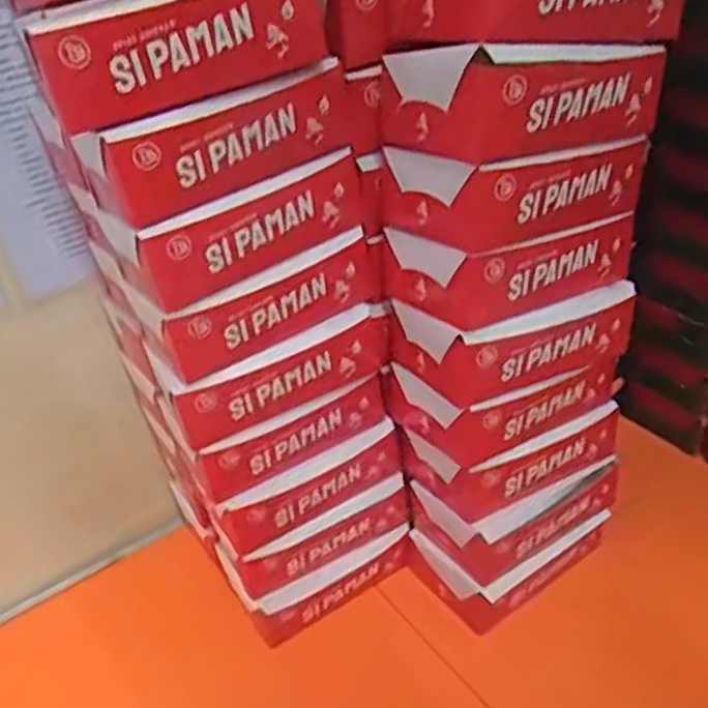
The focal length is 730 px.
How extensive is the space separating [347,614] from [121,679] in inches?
9.18

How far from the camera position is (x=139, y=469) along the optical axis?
0.818 meters

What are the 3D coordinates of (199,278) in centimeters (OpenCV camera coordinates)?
(-11.0, -5.3, 51.7)

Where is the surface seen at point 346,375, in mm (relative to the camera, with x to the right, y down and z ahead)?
(-7, 18, 621)

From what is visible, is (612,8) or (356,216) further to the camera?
(356,216)

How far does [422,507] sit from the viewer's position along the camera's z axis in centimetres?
72.5

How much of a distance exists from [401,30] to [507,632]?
0.660m

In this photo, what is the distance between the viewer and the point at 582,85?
0.484m

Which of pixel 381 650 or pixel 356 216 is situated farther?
pixel 381 650

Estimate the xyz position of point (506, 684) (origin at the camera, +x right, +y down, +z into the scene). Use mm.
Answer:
(174, 377, 829)

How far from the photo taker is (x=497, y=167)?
482 millimetres

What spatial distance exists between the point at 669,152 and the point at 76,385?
63.5 centimetres

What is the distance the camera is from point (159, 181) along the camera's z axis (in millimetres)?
475

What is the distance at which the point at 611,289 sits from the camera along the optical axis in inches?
23.95

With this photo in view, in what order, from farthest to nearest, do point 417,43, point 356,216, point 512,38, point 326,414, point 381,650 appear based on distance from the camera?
point 381,650 > point 326,414 > point 356,216 > point 417,43 > point 512,38

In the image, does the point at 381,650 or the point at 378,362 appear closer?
the point at 378,362

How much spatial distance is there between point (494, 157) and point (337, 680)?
0.517 m

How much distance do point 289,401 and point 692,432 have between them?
1.855 feet

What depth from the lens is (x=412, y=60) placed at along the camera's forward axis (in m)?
0.491

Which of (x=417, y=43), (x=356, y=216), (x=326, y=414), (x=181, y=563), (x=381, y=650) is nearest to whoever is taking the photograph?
(x=417, y=43)

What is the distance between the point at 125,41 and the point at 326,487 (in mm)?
409

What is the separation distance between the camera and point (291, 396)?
60.6cm

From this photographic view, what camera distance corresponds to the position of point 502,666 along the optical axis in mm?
826
